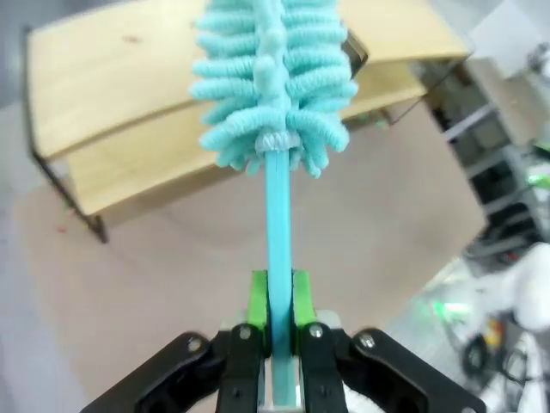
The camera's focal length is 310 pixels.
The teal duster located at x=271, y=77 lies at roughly 10.8cm from the camera.
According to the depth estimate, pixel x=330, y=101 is 12.5cm from the camera.
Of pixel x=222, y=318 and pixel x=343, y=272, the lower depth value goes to pixel x=222, y=318.
